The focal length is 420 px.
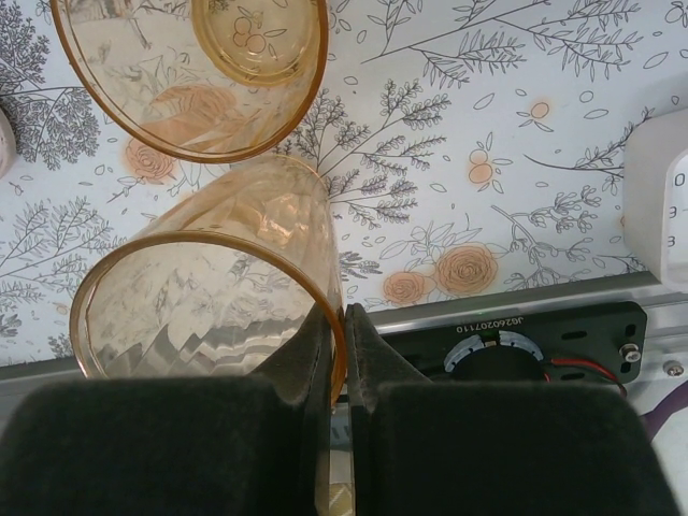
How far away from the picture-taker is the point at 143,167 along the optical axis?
24.7 cm

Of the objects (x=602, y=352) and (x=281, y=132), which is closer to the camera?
(x=281, y=132)

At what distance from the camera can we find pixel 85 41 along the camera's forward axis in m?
0.133

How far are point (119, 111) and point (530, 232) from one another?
0.221 meters

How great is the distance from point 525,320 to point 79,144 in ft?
0.977

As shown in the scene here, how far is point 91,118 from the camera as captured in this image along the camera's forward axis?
0.764 ft

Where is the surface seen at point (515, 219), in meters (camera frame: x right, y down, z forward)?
(0.100, -0.022, 0.249)

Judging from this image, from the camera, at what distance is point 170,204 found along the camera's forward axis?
0.258 metres

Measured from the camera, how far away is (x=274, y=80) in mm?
213

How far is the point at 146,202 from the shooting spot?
0.850 ft

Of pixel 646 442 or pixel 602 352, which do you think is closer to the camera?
pixel 646 442

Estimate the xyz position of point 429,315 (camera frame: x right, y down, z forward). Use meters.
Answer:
(0.057, 0.041, 0.292)

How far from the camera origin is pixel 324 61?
5.05 inches

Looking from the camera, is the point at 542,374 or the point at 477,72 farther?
the point at 542,374

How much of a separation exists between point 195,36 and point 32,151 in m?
0.126

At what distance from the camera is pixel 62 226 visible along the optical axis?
0.893ft

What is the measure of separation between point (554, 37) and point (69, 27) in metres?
0.199

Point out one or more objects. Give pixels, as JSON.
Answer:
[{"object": "amber glass", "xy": [204, 313]}]
